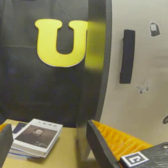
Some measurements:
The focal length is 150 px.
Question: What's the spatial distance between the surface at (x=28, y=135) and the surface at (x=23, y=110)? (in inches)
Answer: Just about 12.8in.

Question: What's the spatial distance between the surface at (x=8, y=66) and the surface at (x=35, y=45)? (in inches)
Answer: Just about 9.3in.

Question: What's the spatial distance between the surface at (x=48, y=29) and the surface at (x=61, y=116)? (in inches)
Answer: Just about 25.9in.

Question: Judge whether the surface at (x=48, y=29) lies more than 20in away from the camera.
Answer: Yes

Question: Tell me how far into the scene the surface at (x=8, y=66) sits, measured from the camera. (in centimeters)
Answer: Roughly 84.6cm.

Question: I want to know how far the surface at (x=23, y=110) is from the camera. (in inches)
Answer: Around 37.0in.

